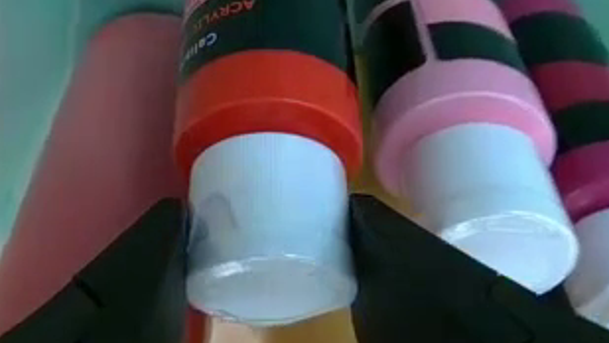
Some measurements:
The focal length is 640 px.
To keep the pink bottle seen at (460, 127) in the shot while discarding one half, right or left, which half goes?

Left

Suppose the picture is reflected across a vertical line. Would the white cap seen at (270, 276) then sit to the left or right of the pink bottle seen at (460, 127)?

Right

